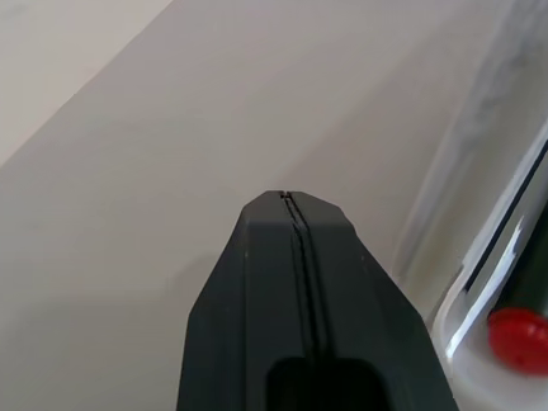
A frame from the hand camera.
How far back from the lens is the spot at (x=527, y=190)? Around 14.2 cm
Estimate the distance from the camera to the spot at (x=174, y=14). Around 23.2 cm
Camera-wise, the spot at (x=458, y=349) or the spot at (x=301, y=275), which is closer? The spot at (x=301, y=275)
